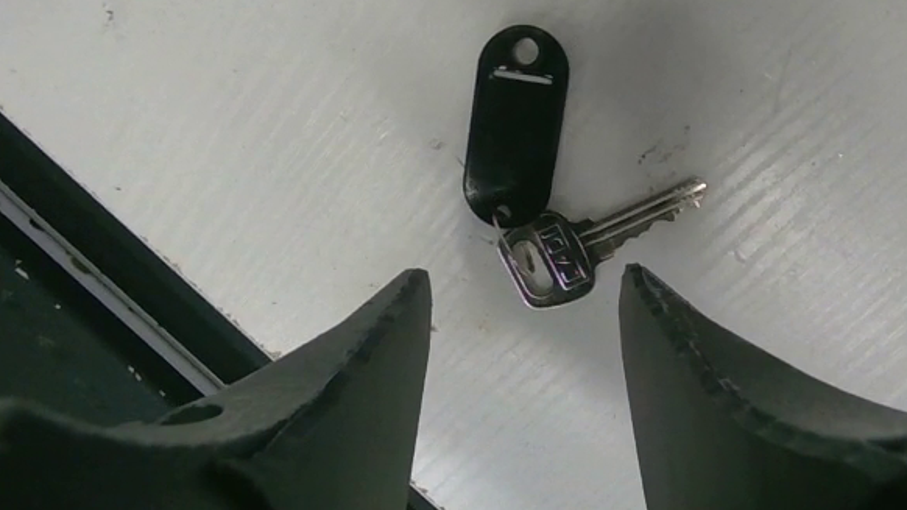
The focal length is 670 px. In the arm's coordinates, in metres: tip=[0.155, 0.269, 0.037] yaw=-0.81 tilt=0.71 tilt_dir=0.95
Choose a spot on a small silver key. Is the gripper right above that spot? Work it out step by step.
Small silver key: pixel (554, 250)
Spot straight below the gripper: (536, 259)
Gap right in the image ≈ 0.004 m
Gap up in the image ≈ 0.003 m
Image right, in the arm's axes = (cos(yaw), sin(yaw)) = (cos(-0.81), sin(-0.81)) = (0.689, -0.724)
Image up, in the arm's axes = (-sin(yaw), cos(yaw)) = (0.724, 0.689)
Move = gap right × image right + gap up × image up = 0.004 × (0.689, -0.724) + 0.003 × (0.724, 0.689) = (0.005, -0.001) m
New position = tip + move = (0.155, 0.269) + (0.005, -0.001) = (0.160, 0.268) m
Distance to move = √(0.005² + (-0.001)²) = 0.005 m
Lined up (within 0.02 m)? 0.005 < 0.02, so yes
